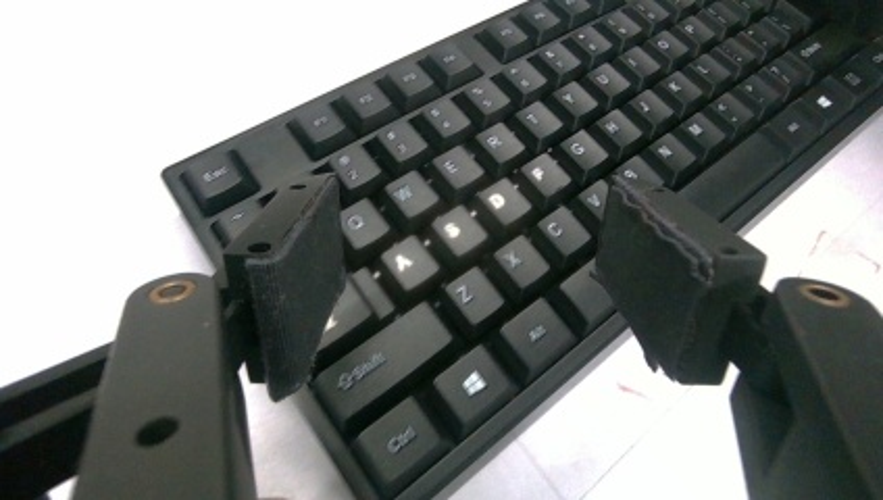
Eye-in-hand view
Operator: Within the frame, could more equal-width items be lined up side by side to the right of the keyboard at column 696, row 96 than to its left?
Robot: no
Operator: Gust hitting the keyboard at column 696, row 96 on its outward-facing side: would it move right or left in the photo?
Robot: left
